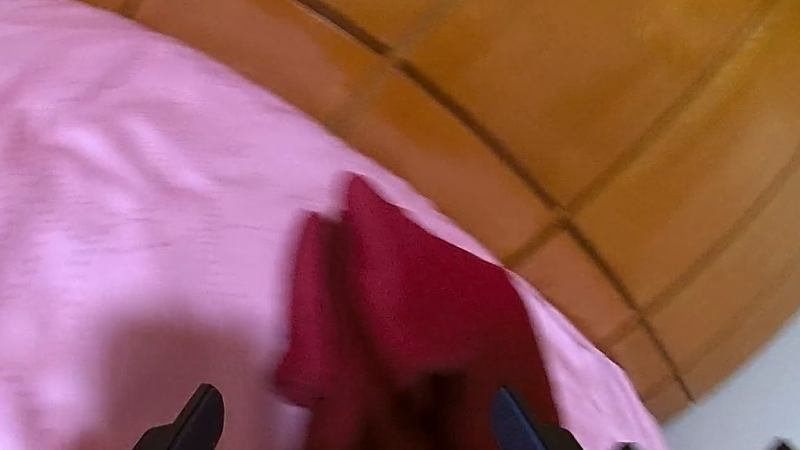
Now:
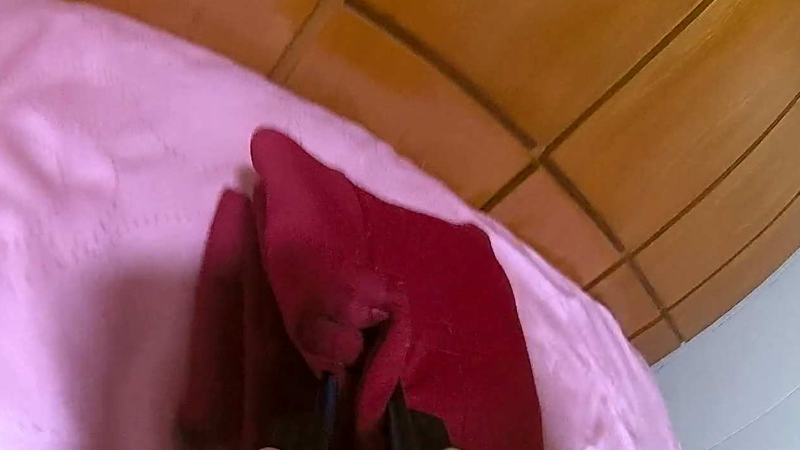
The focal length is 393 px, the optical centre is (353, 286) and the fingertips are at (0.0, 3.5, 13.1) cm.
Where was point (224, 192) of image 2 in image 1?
[306, 215]
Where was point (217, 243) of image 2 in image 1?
[304, 254]
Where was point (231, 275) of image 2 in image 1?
[316, 276]
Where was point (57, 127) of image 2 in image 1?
[161, 136]
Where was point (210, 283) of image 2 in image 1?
[297, 280]
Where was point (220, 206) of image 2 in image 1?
[303, 224]
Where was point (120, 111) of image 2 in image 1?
[213, 135]
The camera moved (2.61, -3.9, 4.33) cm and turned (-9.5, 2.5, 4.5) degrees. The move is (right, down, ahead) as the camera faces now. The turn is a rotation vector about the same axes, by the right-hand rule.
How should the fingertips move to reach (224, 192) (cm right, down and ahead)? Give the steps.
In image 1: (306, 215)
Lens distortion: too large to triangulate
Estimated depth ≈ 23.8 cm
Right of the camera ≈ -8.3 cm
Down from the camera ≈ -6.0 cm
Offset = (right, down, depth) - fingertips = (-8.3, -6.0, 23.8) - (0.0, 3.5, 13.1) = (-8.3, -9.5, 10.7) cm
Between the fingers? no
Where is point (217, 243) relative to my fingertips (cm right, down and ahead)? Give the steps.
In image 1: (304, 254)
Lens distortion: too large to triangulate
Estimated depth ≈ 21.1 cm
Right of the camera ≈ -7.7 cm
Down from the camera ≈ -2.4 cm
Offset = (right, down, depth) - fingertips = (-7.7, -2.4, 21.1) - (0.0, 3.5, 13.1) = (-7.7, -5.9, 8.0) cm
Between the fingers? no
